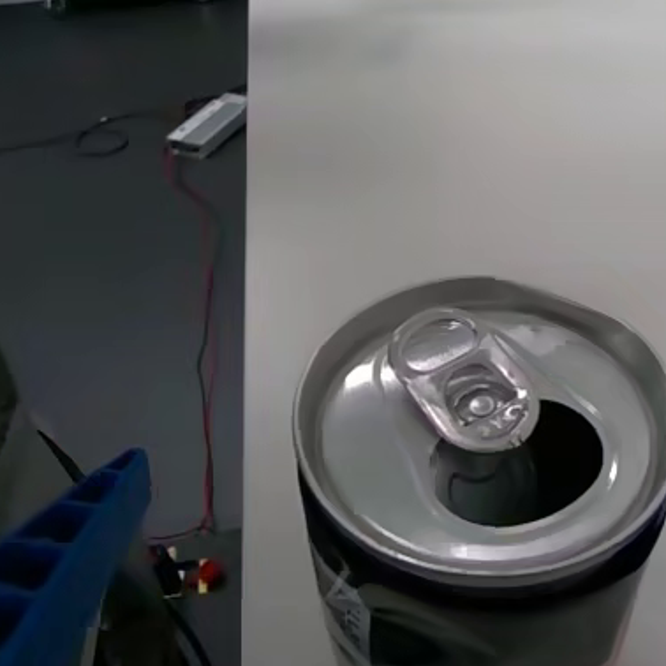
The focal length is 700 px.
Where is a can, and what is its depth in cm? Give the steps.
Location: (481, 513)
Edge pixels: (304, 499), (631, 604)
Size in the image = sqrt((631 - 304)^2 + (604 - 499)^2) = 343 px
Real size: about 4.4 cm
Depth = focal length * real size / size in the image = 700 * 4.4 / 343 = 9.0 cm
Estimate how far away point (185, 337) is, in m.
1.45
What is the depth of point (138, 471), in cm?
14.6
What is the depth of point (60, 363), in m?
1.41
